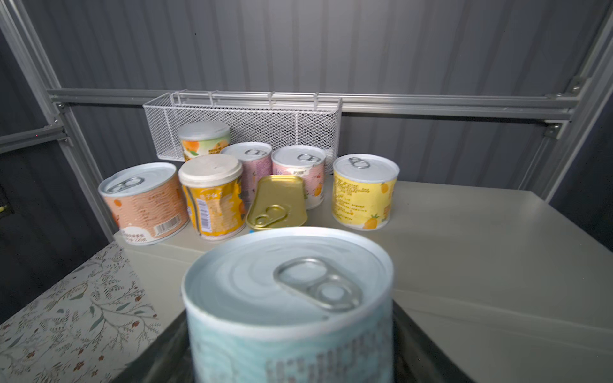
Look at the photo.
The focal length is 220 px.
I'm wondering whether the yellow can seen at <365, 173> is less wide than 10 centimetres.
yep
Checking: how far is the white-lidded can seen at <288, 293> from the gold-topped tin seen at <277, 209>? Tell me briefly.
That's roughly 13.8 centimetres.
closer one? the white-lidded can seen at <288, 293> / the gold-topped tin
Tell me briefly.
Pretty sure it's the white-lidded can.
Report the longest visible dimension of the yellow can seen at <365, 173>. Tell me briefly.
9.2 centimetres, roughly.
